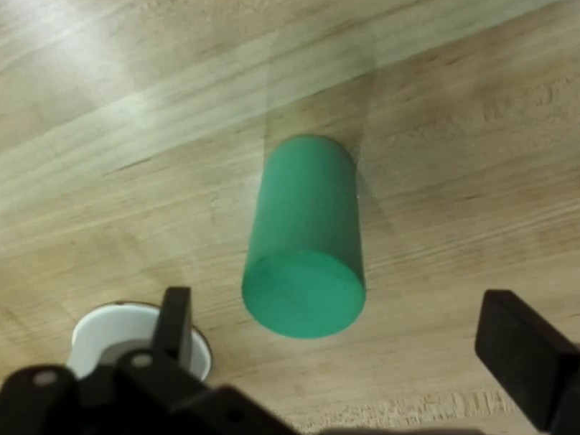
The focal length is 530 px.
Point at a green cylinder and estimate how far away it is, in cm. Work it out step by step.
Position in the image: (304, 290)
Edge pixels: (250, 236), (360, 236)
Span in pixels = 360 - 250 = 110 px
Physical span: about 3.5 cm
Depth = focal length * physical span / span in pixels = 530 * 3.5 / 110 = 16.9 cm
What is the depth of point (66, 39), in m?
0.207
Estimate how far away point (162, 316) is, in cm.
13.5
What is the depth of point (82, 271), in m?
0.282
